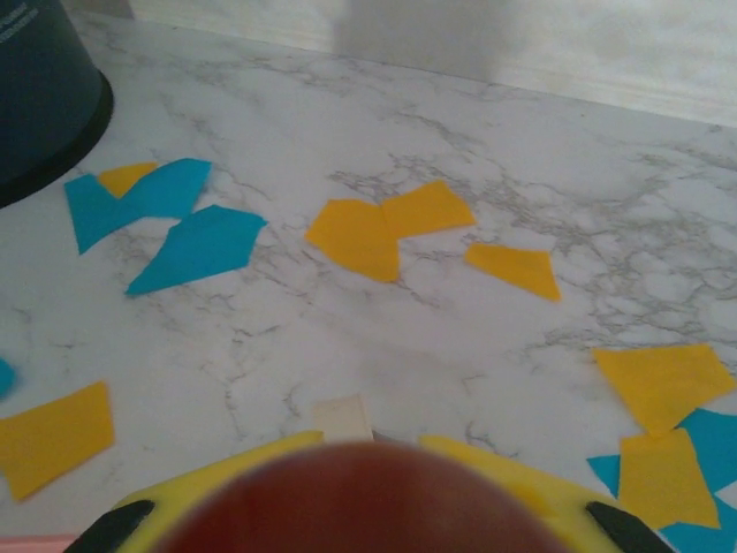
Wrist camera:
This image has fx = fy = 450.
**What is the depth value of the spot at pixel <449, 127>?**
394mm

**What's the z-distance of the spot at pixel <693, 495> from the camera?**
229mm

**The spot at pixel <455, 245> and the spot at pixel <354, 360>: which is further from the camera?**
the spot at pixel <455, 245>

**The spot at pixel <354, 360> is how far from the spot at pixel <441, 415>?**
60mm

